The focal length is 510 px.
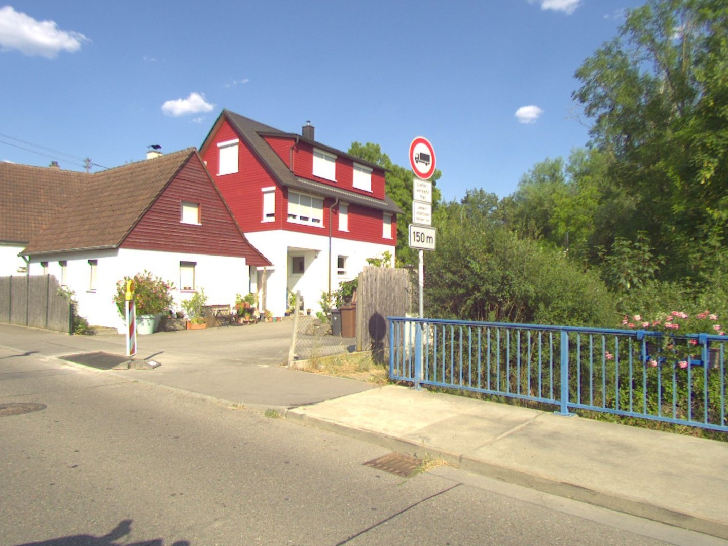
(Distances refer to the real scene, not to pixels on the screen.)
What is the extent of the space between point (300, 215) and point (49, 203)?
2177 cm

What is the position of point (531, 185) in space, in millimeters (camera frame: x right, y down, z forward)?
(16699, -8511, 51125)

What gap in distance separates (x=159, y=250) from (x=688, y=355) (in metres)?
17.8

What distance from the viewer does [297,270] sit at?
94.1ft

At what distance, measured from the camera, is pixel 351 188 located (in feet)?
96.4

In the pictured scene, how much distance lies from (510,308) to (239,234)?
16654mm

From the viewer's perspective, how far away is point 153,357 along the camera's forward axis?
11.7 metres

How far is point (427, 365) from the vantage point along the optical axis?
37.3ft

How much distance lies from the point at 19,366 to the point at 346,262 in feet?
62.8

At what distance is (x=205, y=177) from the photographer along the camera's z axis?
20.8 metres

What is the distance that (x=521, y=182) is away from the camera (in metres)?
51.8

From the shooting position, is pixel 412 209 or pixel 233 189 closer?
pixel 233 189

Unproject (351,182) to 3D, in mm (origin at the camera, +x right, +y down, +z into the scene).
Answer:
(-735, -5073, 29317)

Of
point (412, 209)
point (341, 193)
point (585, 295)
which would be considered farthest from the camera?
point (412, 209)

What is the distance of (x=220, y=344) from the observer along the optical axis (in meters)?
15.5

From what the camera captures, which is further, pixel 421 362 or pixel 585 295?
pixel 421 362

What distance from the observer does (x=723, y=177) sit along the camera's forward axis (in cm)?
1238

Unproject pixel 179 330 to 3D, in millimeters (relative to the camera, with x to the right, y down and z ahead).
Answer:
(-6981, 2115, 18931)

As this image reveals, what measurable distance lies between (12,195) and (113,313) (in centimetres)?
2357

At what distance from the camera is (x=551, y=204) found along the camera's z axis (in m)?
48.0

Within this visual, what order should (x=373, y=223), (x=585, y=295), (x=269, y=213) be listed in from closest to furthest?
(x=585, y=295)
(x=269, y=213)
(x=373, y=223)

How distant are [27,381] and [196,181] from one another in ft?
42.0

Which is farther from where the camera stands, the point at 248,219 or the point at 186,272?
the point at 248,219
